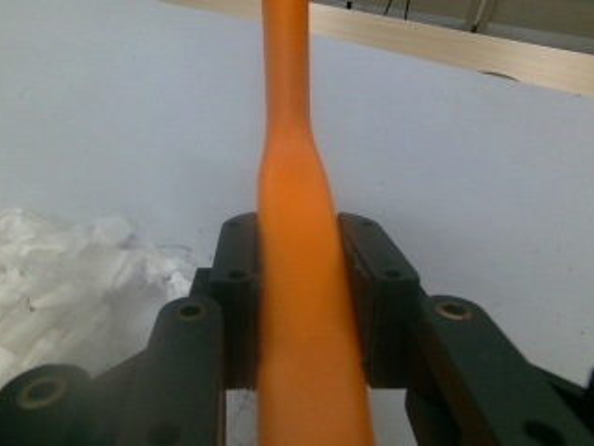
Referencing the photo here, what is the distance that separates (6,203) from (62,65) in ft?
0.470

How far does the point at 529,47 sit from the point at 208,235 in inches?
12.68

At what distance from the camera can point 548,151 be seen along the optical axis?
0.234 m

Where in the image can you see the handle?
(290, 186)

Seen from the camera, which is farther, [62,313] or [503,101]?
[503,101]

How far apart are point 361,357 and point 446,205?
0.470 ft

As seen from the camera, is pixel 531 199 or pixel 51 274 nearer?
pixel 51 274

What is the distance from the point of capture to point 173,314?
0.226 feet

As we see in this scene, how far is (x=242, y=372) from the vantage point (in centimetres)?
7.9

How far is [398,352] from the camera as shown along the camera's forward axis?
0.079m

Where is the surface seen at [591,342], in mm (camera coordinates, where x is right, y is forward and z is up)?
(111, 162, -45)

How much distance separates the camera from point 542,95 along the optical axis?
269 millimetres

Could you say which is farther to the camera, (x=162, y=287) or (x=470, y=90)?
(x=470, y=90)

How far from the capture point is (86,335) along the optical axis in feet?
0.508

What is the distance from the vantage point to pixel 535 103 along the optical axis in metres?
0.263

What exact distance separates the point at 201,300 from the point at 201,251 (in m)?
0.114

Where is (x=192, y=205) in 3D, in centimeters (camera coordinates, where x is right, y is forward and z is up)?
(-5.4, 20.2, 0.9)

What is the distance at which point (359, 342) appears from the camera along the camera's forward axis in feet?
0.273
